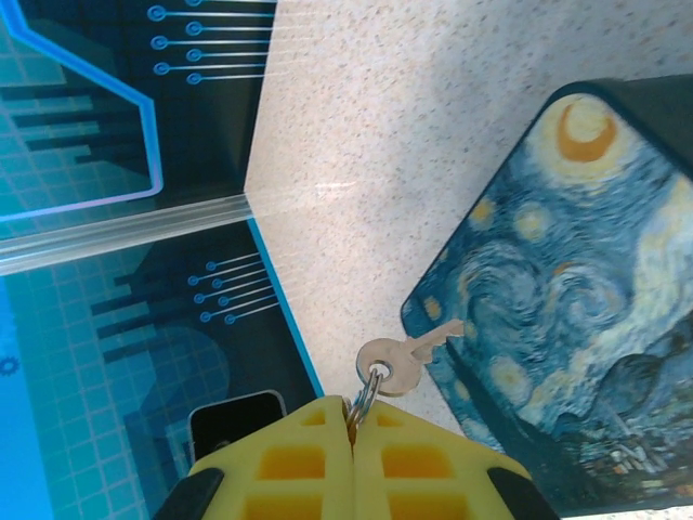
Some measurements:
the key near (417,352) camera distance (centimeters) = 9.8
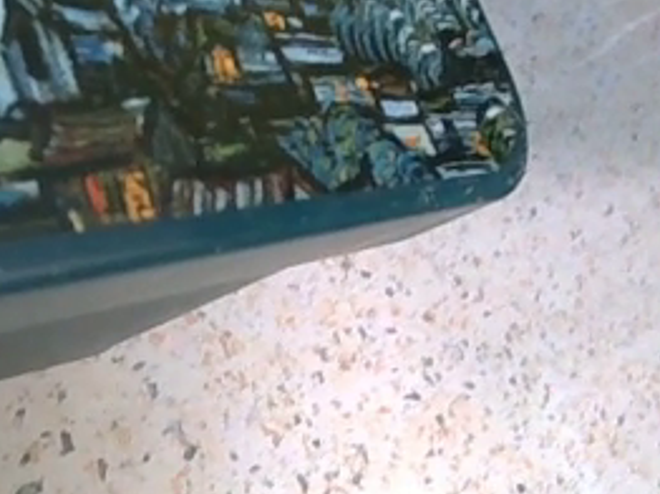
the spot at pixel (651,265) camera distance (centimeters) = 34.4
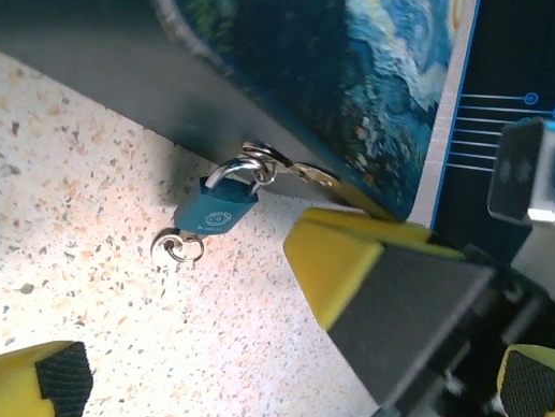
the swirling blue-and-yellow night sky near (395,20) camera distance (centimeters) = 13.6
